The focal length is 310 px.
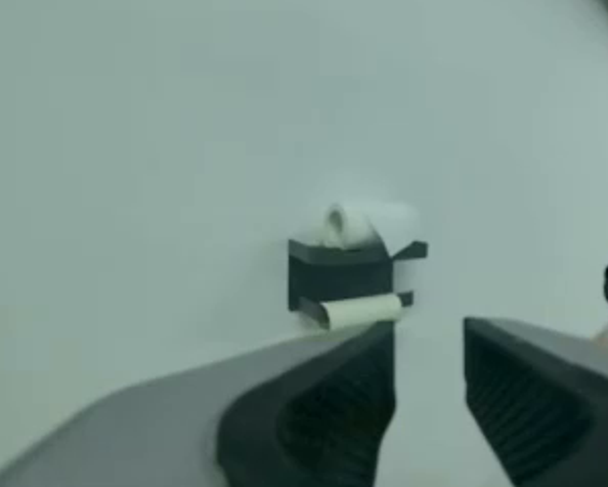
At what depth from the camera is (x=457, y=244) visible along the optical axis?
518mm

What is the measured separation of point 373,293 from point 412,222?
0.108 m

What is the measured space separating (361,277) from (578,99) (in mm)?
1047

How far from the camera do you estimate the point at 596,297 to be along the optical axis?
2.618ft

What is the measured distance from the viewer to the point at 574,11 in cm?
69.6

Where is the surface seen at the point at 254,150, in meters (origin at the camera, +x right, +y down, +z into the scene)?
(-0.064, -0.112, 0.385)

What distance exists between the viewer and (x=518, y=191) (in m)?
0.581

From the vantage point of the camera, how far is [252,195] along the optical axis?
0.390 meters

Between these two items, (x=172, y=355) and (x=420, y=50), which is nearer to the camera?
(x=172, y=355)

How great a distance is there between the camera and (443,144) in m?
0.493

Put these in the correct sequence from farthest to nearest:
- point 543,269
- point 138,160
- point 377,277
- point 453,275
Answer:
point 543,269 → point 453,275 → point 377,277 → point 138,160

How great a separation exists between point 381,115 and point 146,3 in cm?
36.2

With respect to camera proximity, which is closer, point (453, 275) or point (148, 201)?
point (148, 201)

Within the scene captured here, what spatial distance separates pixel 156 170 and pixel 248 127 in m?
0.118

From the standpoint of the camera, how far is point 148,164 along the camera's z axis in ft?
1.138

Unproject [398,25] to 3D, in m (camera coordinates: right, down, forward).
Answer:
(0.143, -0.380, 0.437)

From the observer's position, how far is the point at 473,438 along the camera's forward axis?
1.838 ft

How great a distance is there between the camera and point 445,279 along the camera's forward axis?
512 mm

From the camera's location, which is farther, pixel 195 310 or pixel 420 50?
pixel 420 50

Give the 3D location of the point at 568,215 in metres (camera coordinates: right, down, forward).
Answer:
(0.753, -0.046, 0.682)

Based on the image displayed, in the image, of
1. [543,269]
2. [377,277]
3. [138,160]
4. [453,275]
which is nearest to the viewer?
[138,160]

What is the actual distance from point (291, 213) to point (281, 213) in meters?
0.013

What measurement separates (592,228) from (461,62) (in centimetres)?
80.5
